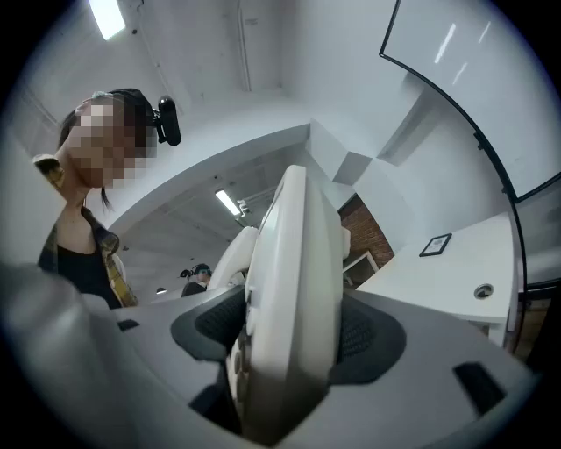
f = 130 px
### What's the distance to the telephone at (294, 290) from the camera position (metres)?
0.058 m

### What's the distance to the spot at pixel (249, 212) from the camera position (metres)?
3.556 m

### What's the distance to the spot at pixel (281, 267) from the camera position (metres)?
0.062 m

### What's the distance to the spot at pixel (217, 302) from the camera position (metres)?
0.061 m

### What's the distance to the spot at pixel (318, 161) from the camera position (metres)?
1.259 m

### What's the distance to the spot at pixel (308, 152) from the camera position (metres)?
1.320 m

